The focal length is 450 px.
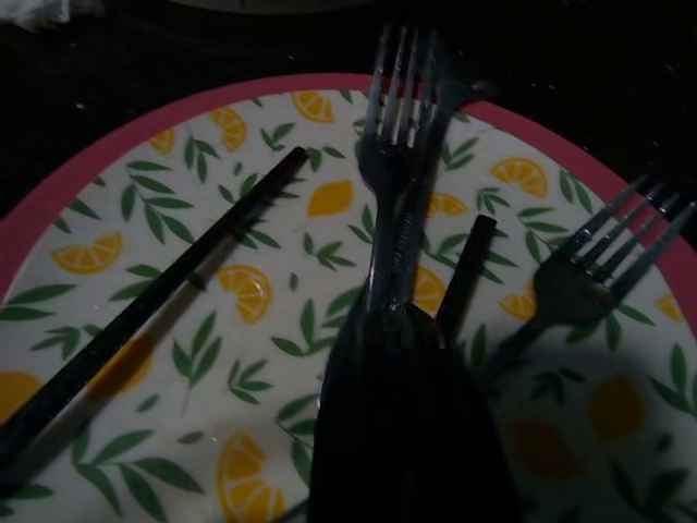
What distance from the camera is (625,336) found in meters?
0.13

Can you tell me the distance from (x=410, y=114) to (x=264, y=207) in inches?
2.48

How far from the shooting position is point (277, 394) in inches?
4.57

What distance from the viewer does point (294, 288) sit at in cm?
13.3

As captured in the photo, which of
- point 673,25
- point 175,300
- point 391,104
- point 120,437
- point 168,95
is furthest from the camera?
point 673,25

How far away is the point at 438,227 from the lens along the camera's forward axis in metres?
0.15

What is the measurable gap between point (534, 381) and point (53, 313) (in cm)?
13.4

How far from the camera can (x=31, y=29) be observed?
20.4cm

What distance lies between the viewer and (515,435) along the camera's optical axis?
0.11 metres

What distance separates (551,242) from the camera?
0.14 meters

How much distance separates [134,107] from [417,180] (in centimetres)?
12.4

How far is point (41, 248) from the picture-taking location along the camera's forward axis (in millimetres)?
127

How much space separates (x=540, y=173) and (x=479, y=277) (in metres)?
0.05

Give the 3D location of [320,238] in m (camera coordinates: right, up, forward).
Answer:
(-0.010, 0.006, 0.142)

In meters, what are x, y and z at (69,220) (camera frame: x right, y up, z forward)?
(-0.087, 0.011, 0.133)

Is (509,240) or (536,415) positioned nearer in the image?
(536,415)

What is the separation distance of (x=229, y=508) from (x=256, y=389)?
28 millimetres

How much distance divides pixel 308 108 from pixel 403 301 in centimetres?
8.6

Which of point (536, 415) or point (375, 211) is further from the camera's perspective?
point (375, 211)

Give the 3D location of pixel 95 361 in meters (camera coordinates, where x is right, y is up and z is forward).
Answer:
(-0.063, -0.026, 0.107)

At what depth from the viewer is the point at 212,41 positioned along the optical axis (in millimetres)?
214

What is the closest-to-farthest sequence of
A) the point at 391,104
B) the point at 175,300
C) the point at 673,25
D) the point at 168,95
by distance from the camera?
the point at 175,300 → the point at 391,104 → the point at 168,95 → the point at 673,25

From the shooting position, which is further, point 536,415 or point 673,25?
point 673,25
